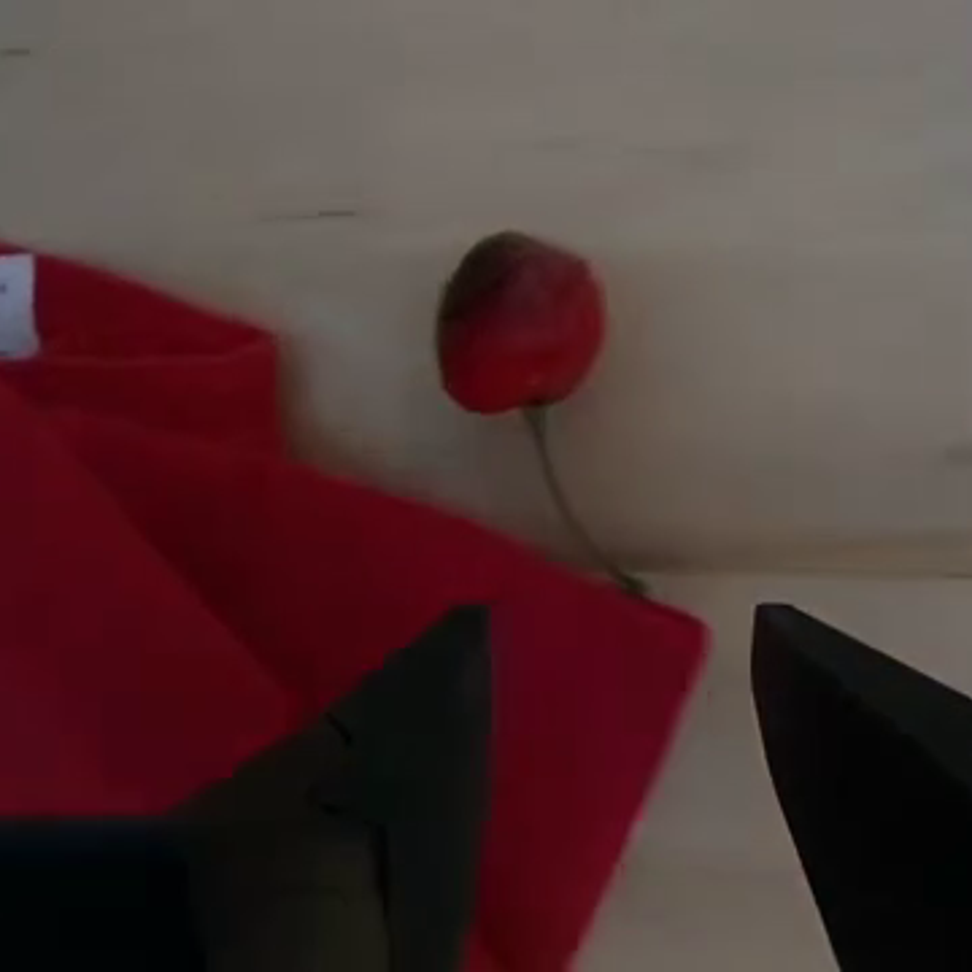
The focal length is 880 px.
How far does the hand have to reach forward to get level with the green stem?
2.8cm.
